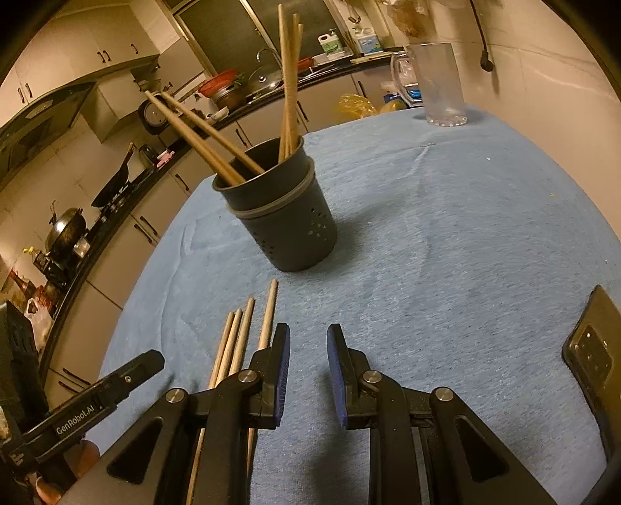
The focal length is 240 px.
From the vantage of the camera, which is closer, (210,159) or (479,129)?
(210,159)

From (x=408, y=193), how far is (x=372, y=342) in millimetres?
162

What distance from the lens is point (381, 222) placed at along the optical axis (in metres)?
0.22

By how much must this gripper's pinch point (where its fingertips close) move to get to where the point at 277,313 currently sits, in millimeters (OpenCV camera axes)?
(-25, 1, 68)

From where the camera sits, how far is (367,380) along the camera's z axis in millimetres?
77

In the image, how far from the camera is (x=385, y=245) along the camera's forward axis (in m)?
0.20

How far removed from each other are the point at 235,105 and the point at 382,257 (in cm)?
176.5

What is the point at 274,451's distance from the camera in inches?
4.83

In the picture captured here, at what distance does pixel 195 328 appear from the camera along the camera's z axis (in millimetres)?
226

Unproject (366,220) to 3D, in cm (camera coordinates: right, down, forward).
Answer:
(5.9, -4.8, 22.5)

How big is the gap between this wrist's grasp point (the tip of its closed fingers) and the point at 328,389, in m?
0.04

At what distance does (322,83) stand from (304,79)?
12.7cm

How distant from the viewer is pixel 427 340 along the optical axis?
0.437ft

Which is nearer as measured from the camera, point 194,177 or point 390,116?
point 390,116

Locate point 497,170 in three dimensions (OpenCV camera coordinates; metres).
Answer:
(0.221, -0.114, 0.192)

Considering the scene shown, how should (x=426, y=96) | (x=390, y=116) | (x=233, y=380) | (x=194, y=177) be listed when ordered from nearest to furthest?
(x=233, y=380) < (x=426, y=96) < (x=390, y=116) < (x=194, y=177)

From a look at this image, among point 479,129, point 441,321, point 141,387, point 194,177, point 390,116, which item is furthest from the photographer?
point 194,177

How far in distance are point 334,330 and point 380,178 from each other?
0.21m

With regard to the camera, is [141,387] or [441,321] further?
[141,387]

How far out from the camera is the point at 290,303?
19.9cm

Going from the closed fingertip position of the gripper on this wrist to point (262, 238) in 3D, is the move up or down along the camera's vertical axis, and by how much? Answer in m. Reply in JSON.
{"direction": "up", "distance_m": 0.061}

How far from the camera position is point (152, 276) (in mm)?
348

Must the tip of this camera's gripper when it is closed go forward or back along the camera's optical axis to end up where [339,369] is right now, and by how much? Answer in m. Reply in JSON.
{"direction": "back", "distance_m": 0.044}

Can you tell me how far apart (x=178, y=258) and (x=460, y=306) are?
37.3 cm

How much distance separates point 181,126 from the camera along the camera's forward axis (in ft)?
0.53

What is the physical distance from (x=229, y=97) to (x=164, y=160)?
2.145ft

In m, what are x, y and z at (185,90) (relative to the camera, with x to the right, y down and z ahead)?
(-1.010, -1.494, 1.392)
